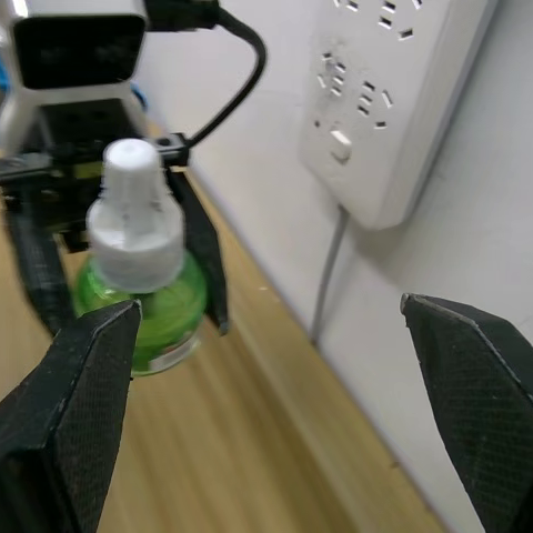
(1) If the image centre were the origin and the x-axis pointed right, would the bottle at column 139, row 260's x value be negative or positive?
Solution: Negative
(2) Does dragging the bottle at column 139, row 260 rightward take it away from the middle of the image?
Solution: No
